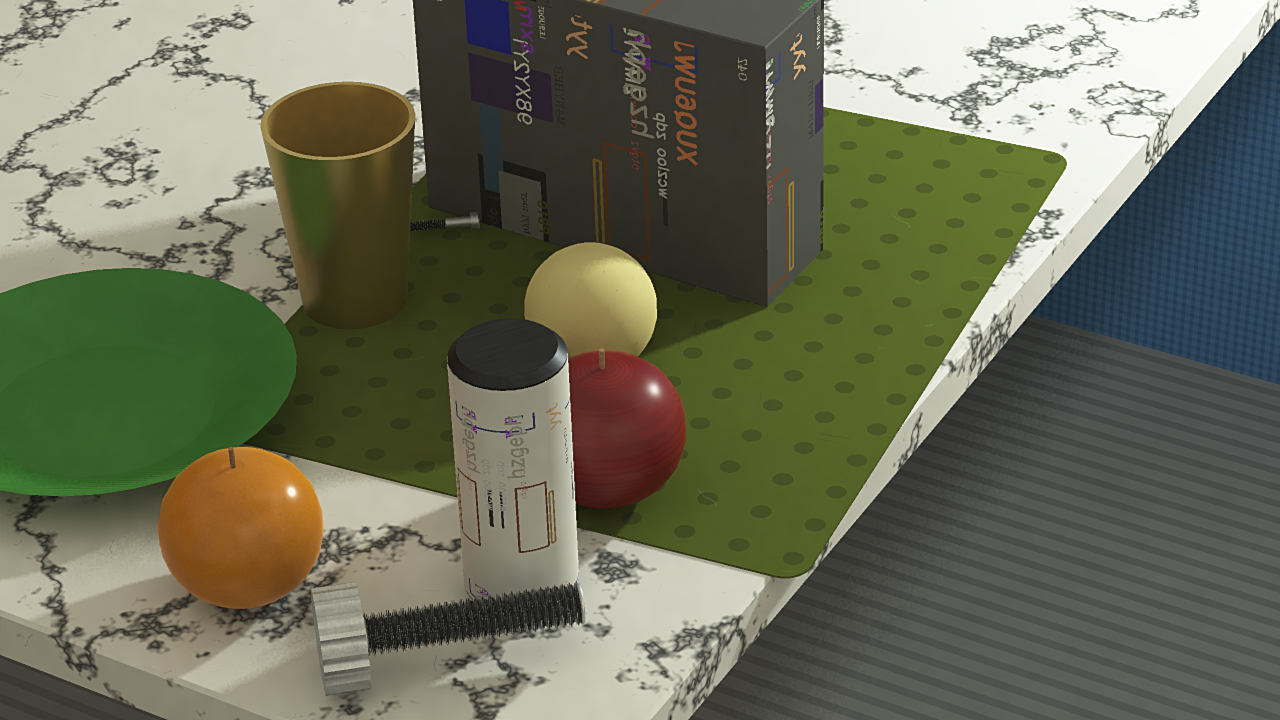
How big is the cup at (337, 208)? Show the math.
Physical size ≈ 12.7 cm
Opposite edges: (337, 82), (337, 328)
Size in pixels = 328 − 82 = 246 px
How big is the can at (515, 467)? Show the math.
Physical size ≈ 12.5 cm
Opposite edges: (504, 318), (525, 589)
Size in pixels = √((525 − 504)² + (589 − 318)²) = 272 px
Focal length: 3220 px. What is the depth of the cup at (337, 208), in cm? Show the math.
Distance from the camera = focal length × physical size ÷ size in pixels = 3220 × 12.7 ÷ 246 = 166.2 cm
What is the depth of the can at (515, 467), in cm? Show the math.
Distance from the camera = focal length × physical size ÷ size in pixels = 3220 × 12.5 ÷ 272 = 148.0 cm
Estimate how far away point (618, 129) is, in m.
1.661
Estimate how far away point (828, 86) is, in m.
1.861
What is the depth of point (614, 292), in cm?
158.5
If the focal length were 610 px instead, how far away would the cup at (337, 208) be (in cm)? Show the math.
Distance from the camera = focal length × physical size ÷ size in pixels = 610 × 12.7 ÷ 246 = 31.5 cm
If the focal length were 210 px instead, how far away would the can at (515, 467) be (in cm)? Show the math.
Distance from the camera = focal length × physical size ÷ size in pixels = 210 × 12.5 ÷ 272 = 9.7 cm
